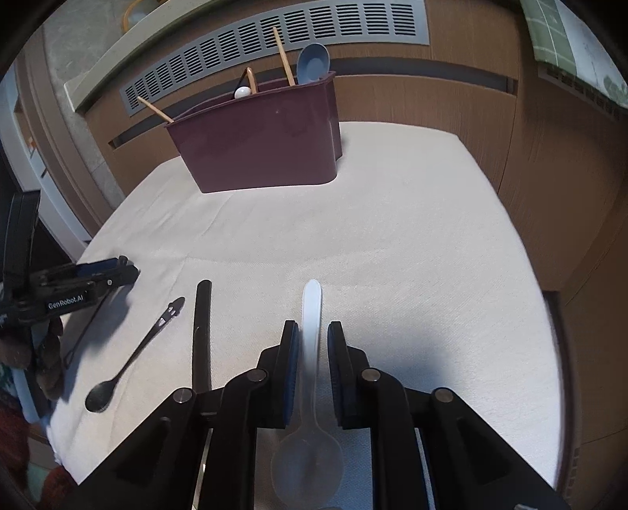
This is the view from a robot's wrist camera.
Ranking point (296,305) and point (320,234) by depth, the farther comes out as point (320,234).
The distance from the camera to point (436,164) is 9.3 inches.
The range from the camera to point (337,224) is 7.6 inches.
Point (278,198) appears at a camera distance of 9.2 inches.
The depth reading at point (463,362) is 4.1 inches.
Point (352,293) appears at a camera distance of 5.8 inches.
